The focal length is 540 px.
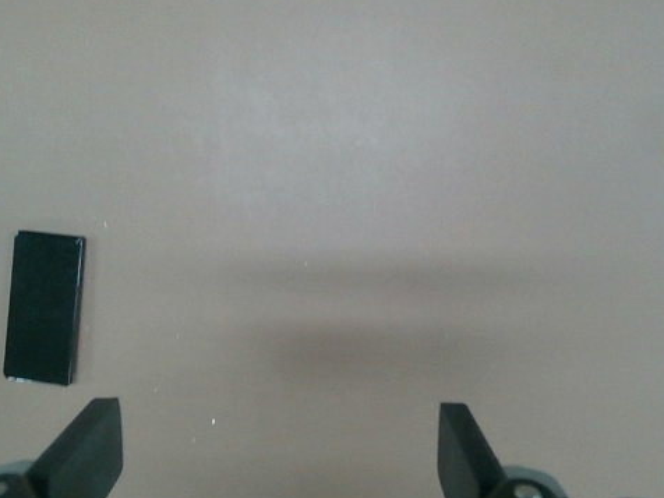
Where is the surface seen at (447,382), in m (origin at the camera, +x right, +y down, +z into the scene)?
(0.118, 0.136, 0.562)

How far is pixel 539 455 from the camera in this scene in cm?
57.0

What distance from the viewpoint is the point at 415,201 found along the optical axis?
541 millimetres

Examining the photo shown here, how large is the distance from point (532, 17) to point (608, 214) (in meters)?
0.21

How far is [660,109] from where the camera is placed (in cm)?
52.6

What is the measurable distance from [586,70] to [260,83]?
32.2 cm

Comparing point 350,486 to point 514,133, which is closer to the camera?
point 514,133

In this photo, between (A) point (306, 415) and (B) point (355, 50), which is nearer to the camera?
(B) point (355, 50)

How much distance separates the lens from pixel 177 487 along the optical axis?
58.3 centimetres

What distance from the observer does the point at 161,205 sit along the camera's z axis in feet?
1.79

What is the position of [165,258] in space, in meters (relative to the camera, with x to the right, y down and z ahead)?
(-0.172, 0.010, 0.553)

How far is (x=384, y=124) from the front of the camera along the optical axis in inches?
20.97

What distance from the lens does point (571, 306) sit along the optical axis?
1.808 ft

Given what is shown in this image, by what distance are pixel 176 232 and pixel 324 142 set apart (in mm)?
176

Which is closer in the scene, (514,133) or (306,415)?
(514,133)

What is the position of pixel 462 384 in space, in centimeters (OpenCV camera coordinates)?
(13.3, 13.8, 56.2)

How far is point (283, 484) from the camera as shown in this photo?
580mm

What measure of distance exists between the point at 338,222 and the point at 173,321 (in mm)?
199

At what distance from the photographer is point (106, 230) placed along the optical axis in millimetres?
551

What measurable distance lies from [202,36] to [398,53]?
0.20 meters

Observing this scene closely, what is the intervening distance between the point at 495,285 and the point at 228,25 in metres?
0.37
